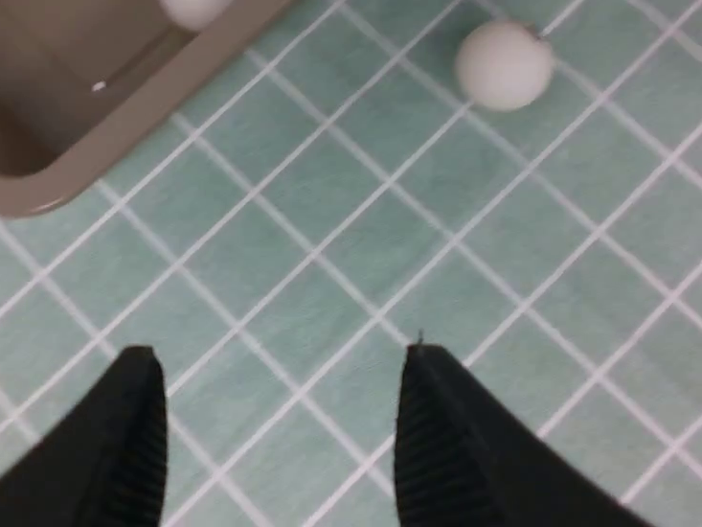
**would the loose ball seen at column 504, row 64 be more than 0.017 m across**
Yes

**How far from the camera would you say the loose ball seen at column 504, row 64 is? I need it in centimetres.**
It's 35.5 cm away.

